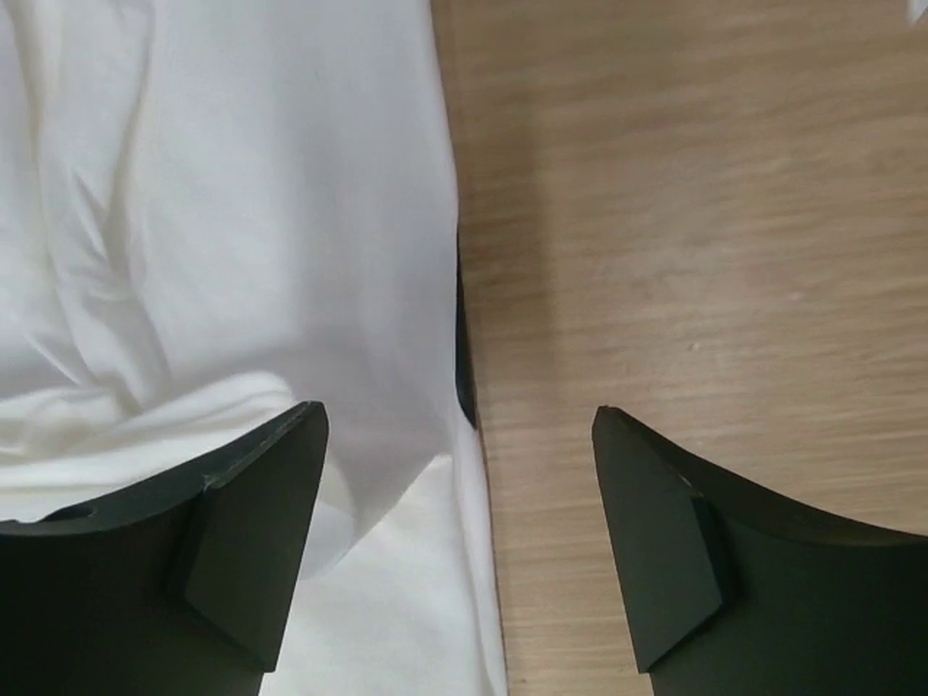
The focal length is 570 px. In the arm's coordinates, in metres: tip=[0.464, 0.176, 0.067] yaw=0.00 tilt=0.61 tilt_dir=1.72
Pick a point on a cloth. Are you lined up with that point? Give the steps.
Cloth: pixel (229, 199)
Where the gripper would land if lowered vertically: (472, 361)
Gap right in the picture ≈ -0.081 m
Gap up in the picture ≈ 0.054 m
Picture right, in the arm's axes = (cos(yaw), sin(yaw)) = (cos(0.00), sin(0.00)) = (1.000, 0.000)
Picture up, in the arm's axes = (-sin(yaw), cos(yaw)) = (0.000, 1.000)
Move = gap right × picture right + gap up × picture up = -0.081 × (1.000, 0.000) + 0.054 × (0.000, 1.000) = (-0.081, 0.054) m
Goal = tip + move = (0.464, 0.176) + (-0.081, 0.054) = (0.383, 0.230) m
Length of the move = √((-0.081)² + 0.054²) = 0.097 m
Lined up (within 0.02 m)? 0.097 ≥ 0.02, so no
